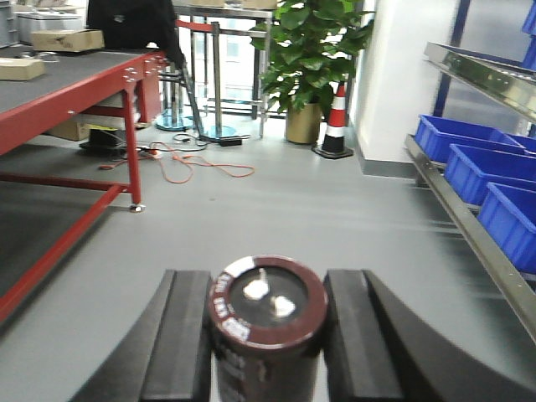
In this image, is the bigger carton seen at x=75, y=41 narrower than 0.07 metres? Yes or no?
no
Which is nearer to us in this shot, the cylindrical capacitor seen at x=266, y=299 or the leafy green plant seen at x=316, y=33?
the cylindrical capacitor
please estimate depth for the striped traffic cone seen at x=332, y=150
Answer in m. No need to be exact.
2.89 metres
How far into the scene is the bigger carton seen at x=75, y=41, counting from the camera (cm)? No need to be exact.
196 centimetres
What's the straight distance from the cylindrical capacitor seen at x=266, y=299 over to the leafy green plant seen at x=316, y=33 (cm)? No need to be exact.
283 centimetres
